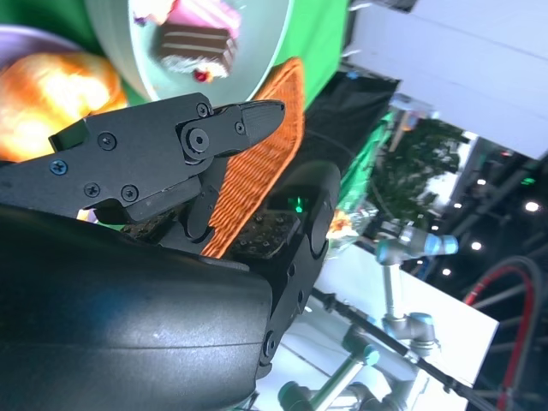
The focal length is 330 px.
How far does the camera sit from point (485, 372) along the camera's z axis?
13.010 feet

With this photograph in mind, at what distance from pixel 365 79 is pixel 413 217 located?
318.7 cm

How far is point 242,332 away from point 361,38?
9.602 feet

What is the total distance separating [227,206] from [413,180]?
4.131 metres

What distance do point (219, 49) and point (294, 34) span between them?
0.995 feet

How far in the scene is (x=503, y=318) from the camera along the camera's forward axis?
4.582 m

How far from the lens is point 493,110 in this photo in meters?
2.504

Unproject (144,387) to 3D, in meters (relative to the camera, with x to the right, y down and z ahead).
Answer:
(-0.028, 0.038, 0.069)

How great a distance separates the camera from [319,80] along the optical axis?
754 millimetres

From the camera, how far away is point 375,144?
4.017 feet

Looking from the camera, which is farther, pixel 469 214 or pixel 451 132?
pixel 469 214

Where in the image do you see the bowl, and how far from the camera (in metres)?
(275,52), 0.365 metres

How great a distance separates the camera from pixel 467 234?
5141mm

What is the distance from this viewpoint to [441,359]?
1.768 m

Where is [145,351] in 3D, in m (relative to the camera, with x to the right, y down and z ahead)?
(-0.028, 0.030, 0.068)

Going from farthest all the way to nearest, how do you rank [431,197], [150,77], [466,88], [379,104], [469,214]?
[469,214]
[431,197]
[466,88]
[379,104]
[150,77]

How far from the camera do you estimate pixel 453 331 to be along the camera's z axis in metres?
1.830

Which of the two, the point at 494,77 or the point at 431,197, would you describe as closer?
the point at 494,77
